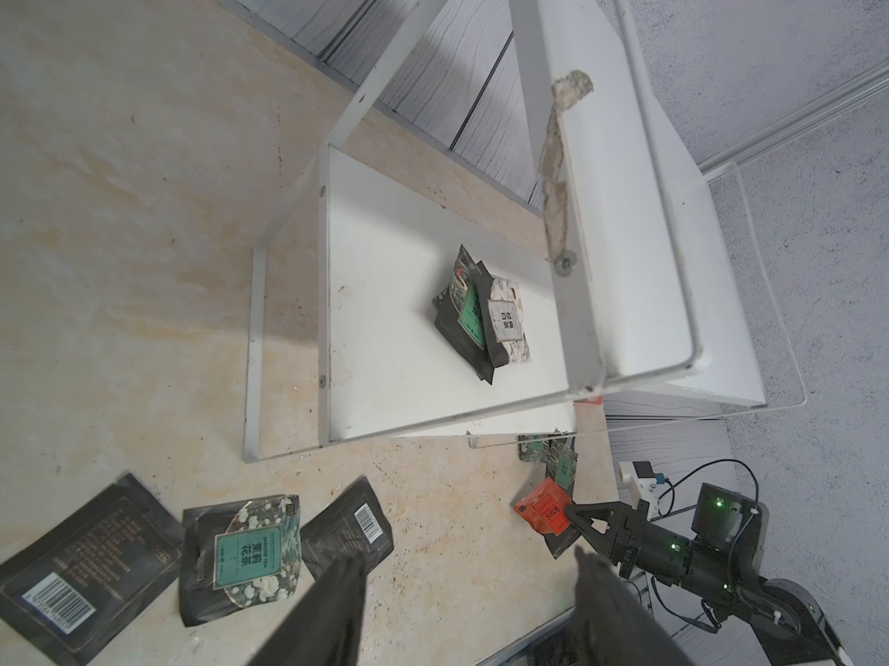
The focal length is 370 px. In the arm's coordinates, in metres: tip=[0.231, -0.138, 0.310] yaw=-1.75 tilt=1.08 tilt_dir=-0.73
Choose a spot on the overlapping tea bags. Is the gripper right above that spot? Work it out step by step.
Overlapping tea bags: pixel (479, 314)
Spot straight below the gripper: (193, 530)
Offset right in the picture ≈ 0.140 m
Offset up in the picture ≈ 0.158 m
Picture right, in the arm's axes = (cos(yaw), sin(yaw)) = (cos(-1.75), sin(-1.75)) = (-0.178, -0.984)
Picture up, in the arm's axes = (-sin(yaw), cos(yaw)) = (0.984, -0.178)
Move = offset right · picture right + offset up · picture up = 0.140 · (-0.178, -0.984) + 0.158 · (0.984, -0.178) = (0.131, -0.166) m
Goal = tip + move = (0.231, -0.138) + (0.131, -0.166) = (0.362, -0.304) m
Distance to move = √(0.131² + (-0.166)²) = 0.211 m
Lined up (within 0.02 m)? 0.211 ≥ 0.02, so no
